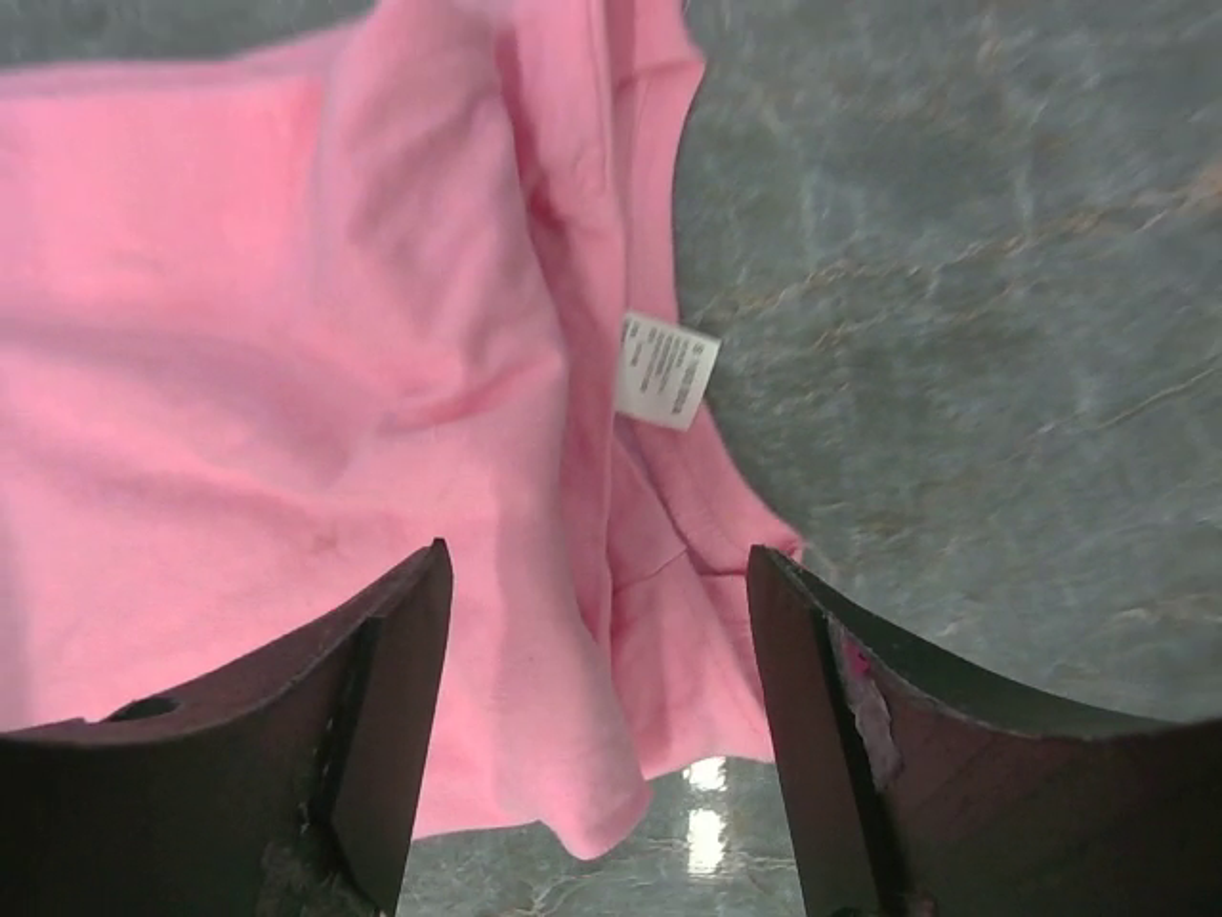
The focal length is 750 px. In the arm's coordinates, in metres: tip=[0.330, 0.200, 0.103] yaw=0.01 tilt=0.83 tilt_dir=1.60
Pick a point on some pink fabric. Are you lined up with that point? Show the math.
Pink fabric: at (319, 277)
Spot straight below the gripper: (604, 522)
Gap right in the picture ≈ -0.074 m
Gap up in the picture ≈ 0.069 m
Picture right, in the arm's axes = (cos(yaw), sin(yaw)) = (cos(0.01), sin(0.01)) = (1.000, 0.010)
Picture up, in the arm's axes = (-sin(yaw), cos(yaw)) = (-0.010, 1.000)
Move = gap right × picture right + gap up × picture up = -0.074 × (1.000, 0.010) + 0.069 × (-0.010, 1.000) = (-0.075, 0.068) m
Target = tip + move = (0.330, 0.200) + (-0.075, 0.068) = (0.255, 0.268) m
Length of the move = √((-0.075)² + 0.068²) = 0.101 m
Lined up (within 0.02 m)? 0.101 ≥ 0.02, so no
